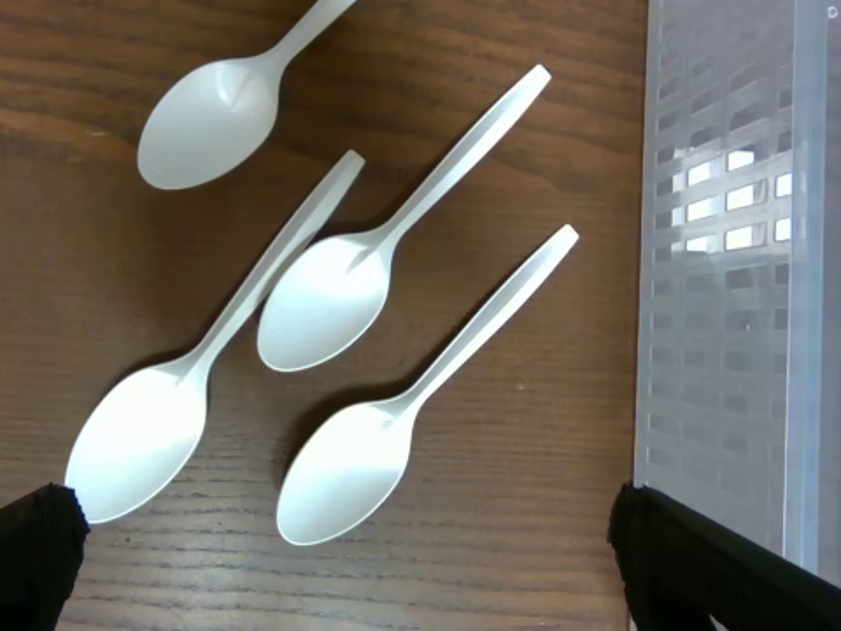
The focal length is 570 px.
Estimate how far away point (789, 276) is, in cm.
16.3
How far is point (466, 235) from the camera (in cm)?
23.2
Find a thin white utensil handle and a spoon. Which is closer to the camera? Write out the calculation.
Thin white utensil handle: at (535, 270), depth ≈ 23.5 cm
Spoon: at (325, 305), depth ≈ 21.2 cm
Depths: 21.2 < 23.5
Answer: spoon
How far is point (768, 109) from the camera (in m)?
0.18
